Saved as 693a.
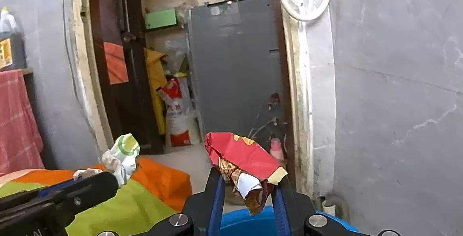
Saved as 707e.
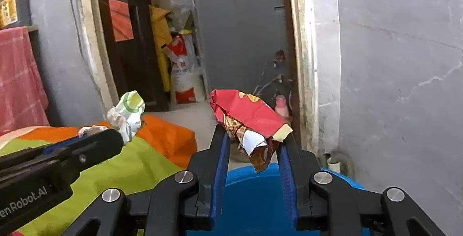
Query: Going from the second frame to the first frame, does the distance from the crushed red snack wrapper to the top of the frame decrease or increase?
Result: increase
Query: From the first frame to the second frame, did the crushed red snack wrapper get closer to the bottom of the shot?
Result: no
